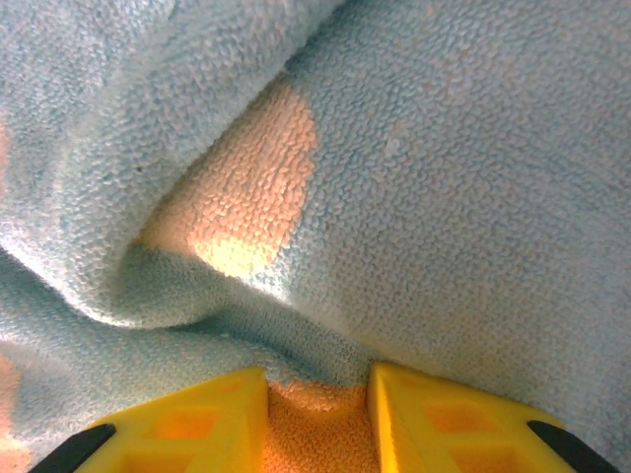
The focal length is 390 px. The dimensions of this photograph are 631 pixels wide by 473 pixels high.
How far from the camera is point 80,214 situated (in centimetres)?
8.1

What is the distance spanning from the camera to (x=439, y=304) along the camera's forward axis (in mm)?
81

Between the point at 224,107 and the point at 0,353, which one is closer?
the point at 224,107

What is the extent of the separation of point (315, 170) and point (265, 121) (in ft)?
0.052

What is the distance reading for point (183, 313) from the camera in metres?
0.098

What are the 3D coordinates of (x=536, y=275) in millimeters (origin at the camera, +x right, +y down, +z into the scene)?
(43, 8, 75)

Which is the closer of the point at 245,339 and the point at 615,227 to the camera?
the point at 615,227

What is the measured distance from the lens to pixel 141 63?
0.241 ft

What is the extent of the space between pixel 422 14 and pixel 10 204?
99mm

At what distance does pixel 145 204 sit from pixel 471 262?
0.227 feet

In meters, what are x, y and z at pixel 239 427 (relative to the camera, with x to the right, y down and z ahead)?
(-0.013, 0.032, 0.064)

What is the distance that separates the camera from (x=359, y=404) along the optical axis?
0.094 metres

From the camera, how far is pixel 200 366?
9.8cm

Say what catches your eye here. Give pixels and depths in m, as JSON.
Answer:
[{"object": "towel", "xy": [444, 197], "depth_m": 0.075}]

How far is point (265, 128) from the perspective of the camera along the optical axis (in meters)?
0.081

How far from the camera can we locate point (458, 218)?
75mm

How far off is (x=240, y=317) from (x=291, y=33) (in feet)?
0.220
